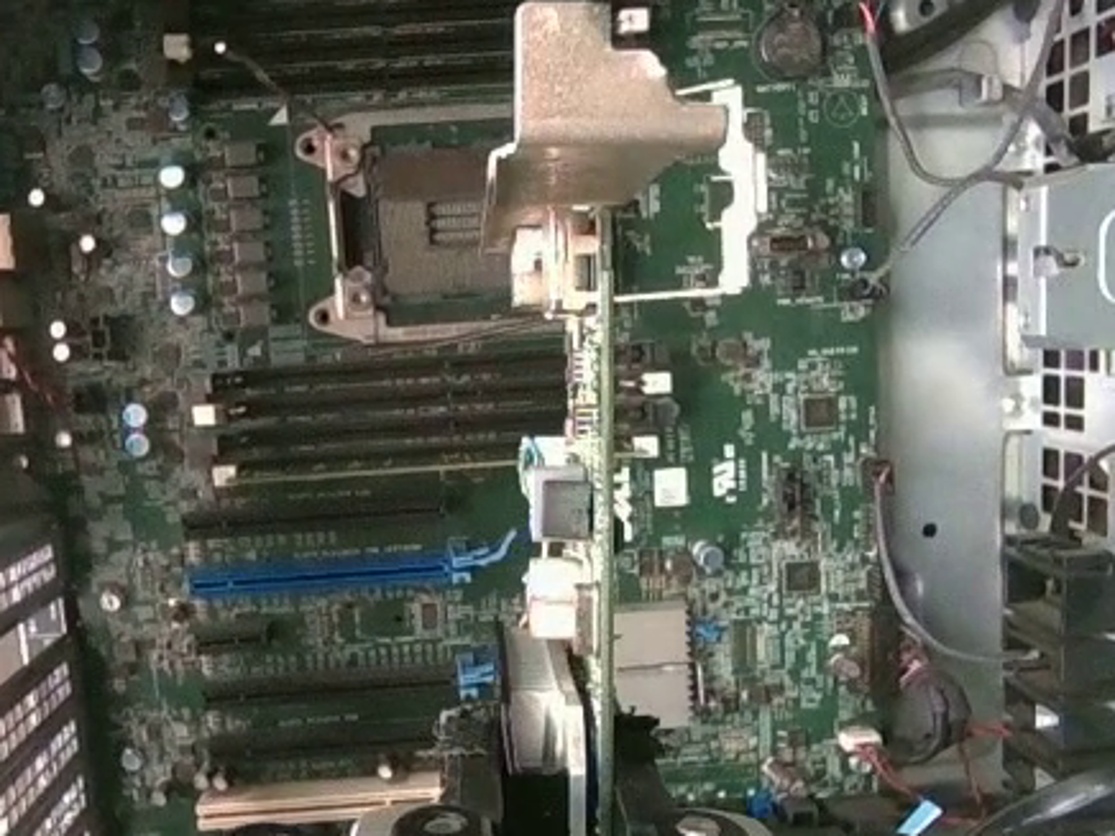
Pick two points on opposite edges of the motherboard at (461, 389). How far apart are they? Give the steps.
Actual span ≈ 28.1 cm
Endpoints: (55, 420), (874, 359)
Span in the image = √((874 - 55)² + (420 - 359)²) = 821 px
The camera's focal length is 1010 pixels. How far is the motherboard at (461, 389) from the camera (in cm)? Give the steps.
Distance = focal length × actual span / span in the image = 1010 × 28.1 / 821 = 34.6 cm
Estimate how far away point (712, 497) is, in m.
0.353
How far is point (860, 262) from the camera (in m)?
0.343
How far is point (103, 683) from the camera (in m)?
0.356
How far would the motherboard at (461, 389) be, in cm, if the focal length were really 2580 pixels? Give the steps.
Distance = focal length × actual span / span in the image = 2580 × 28.1 / 821 = 88.3 cm
